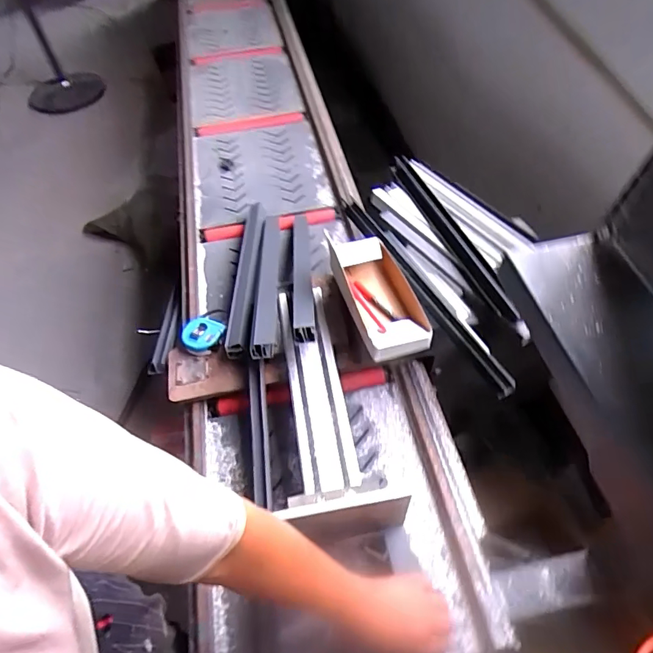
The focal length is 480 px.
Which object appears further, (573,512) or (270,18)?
(270,18)

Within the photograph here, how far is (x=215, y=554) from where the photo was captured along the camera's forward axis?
38.4 cm

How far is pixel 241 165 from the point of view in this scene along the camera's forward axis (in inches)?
51.25

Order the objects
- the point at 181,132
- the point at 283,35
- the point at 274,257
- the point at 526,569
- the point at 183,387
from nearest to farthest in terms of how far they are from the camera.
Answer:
the point at 526,569 < the point at 183,387 < the point at 274,257 < the point at 181,132 < the point at 283,35

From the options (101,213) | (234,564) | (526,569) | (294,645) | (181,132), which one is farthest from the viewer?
(101,213)

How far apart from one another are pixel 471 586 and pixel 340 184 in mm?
970

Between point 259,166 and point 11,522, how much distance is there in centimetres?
119.6

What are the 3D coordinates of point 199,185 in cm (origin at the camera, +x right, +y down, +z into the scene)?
(-33.1, -36.7, 123.9)

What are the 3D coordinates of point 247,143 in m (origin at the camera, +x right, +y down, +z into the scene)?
(-0.224, -0.520, 1.352)

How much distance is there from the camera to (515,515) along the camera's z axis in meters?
1.16

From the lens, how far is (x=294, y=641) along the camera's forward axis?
619 mm

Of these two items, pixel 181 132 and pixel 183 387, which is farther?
pixel 181 132

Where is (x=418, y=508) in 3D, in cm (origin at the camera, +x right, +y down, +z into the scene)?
(13.8, 27.2, 71.1)

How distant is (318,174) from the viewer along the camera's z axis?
124.4 cm

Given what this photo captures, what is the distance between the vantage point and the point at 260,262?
1.03 meters

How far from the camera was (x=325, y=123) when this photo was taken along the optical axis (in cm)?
142.4

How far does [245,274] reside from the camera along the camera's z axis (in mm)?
1023

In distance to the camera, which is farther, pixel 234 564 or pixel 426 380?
pixel 426 380

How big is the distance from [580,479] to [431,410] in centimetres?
55.1

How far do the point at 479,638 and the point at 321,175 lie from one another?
3.399 feet

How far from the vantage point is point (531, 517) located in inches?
45.08

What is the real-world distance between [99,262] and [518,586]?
6.806 feet

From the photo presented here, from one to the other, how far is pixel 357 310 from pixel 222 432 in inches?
12.19
